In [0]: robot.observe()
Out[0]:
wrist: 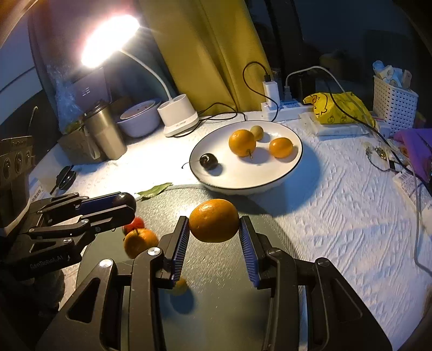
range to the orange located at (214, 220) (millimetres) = 108
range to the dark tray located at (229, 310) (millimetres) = 117
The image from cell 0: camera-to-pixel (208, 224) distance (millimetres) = 108
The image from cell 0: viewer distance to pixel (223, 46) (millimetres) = 299
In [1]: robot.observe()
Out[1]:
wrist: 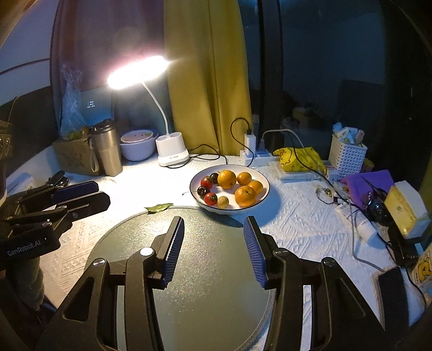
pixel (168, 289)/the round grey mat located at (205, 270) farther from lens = round grey mat located at (205, 270)
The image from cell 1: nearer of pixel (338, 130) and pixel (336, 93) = pixel (338, 130)
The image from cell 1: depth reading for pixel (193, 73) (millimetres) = 404
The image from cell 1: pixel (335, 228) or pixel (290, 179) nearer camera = pixel (335, 228)
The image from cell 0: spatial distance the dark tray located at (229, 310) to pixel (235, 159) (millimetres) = 216
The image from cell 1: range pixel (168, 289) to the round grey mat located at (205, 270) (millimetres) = 63
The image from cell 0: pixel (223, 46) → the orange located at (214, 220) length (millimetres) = 382
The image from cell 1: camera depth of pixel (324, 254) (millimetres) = 218
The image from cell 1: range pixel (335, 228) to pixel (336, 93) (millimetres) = 508
